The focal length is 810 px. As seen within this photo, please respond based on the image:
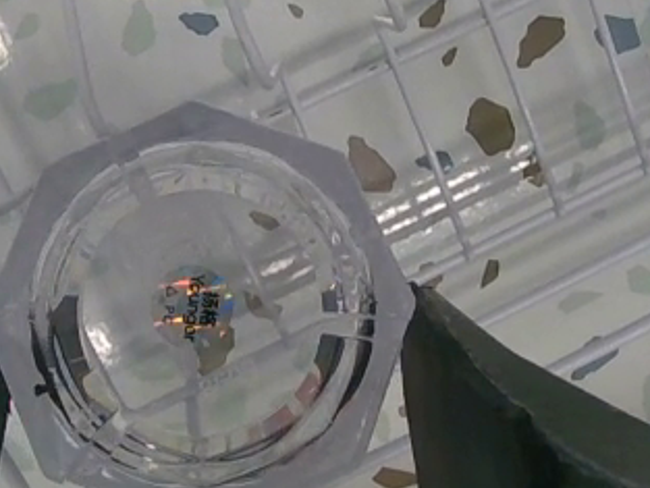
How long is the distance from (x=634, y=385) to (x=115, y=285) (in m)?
0.22

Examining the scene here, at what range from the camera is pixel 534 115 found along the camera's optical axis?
0.26 meters

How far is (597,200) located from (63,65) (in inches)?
6.81

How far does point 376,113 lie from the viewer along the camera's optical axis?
0.25 m

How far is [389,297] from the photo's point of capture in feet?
0.42

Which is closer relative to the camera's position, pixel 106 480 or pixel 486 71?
pixel 106 480

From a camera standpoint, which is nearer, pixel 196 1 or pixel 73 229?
pixel 73 229

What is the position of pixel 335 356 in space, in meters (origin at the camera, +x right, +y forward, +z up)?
(0.001, 0.128, -0.017)

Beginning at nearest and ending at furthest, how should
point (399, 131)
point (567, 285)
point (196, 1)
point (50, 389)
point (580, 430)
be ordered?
1. point (580, 430)
2. point (50, 389)
3. point (196, 1)
4. point (399, 131)
5. point (567, 285)

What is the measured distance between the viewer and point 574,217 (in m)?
0.27

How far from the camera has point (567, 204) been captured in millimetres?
268

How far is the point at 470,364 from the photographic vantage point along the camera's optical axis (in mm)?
107

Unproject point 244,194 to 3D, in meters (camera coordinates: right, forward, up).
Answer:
(-0.013, 0.127, 0.008)

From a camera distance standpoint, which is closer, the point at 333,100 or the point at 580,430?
the point at 580,430

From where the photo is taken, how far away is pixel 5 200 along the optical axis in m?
0.23

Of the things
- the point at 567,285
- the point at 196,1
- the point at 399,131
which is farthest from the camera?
the point at 567,285

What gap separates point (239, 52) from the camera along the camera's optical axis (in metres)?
0.23

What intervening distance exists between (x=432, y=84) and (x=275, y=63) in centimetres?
4.9

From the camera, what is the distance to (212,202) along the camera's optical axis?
127 mm

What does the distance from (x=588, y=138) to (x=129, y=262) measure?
18.4cm

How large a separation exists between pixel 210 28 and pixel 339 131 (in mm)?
50

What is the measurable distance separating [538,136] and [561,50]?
1.08 inches

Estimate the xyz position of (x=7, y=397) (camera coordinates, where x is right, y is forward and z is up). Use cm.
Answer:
(-5.0, 12.7, -2.4)
